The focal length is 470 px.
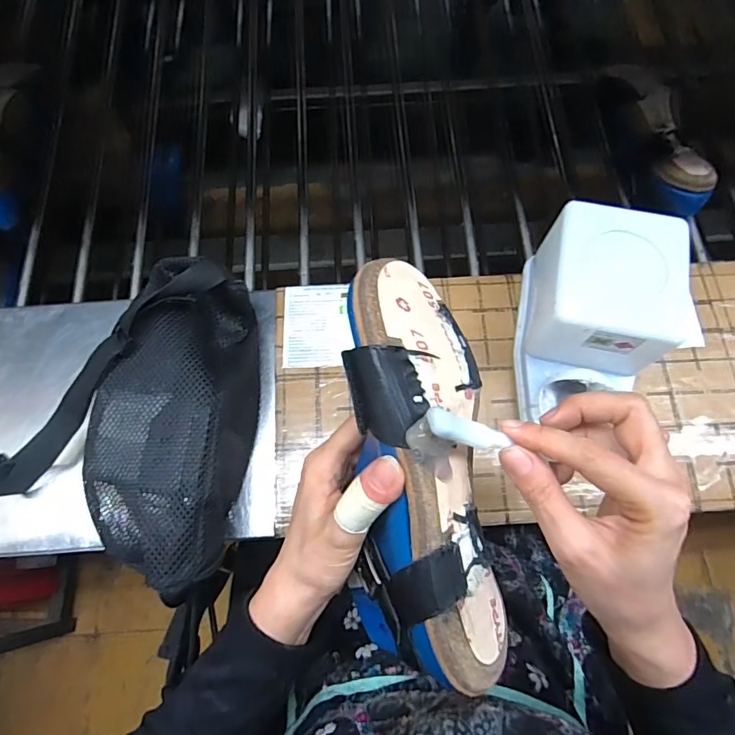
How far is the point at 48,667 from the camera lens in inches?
41.74

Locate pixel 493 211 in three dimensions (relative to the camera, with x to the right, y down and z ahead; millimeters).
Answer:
(226, -282, 839)

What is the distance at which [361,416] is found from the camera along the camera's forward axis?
0.232 meters

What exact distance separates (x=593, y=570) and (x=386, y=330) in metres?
0.150

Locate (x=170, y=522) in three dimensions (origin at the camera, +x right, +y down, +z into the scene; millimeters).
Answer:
(-139, 109, 329)

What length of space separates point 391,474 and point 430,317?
9.7 centimetres

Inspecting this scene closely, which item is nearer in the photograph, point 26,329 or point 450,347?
point 450,347

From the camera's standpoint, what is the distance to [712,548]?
3.718 ft

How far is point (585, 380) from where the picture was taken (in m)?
0.367

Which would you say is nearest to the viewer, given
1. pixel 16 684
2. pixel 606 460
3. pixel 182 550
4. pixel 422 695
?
pixel 606 460

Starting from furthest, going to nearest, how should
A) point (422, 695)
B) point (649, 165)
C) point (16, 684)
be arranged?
point (16, 684)
point (649, 165)
point (422, 695)

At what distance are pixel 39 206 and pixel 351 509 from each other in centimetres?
57.9

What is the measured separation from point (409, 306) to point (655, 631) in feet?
0.676

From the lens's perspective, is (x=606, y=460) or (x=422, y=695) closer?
(x=606, y=460)

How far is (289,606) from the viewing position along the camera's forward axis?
0.859 feet

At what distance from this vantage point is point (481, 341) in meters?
0.442

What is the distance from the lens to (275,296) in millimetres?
467

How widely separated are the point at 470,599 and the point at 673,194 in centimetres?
49.3

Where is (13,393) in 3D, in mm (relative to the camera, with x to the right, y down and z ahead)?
(-338, 24, 444)

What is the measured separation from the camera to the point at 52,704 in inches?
41.25

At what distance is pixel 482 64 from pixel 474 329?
23.97 inches

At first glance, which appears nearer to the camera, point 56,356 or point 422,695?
point 422,695

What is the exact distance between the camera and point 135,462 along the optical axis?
1.143 feet
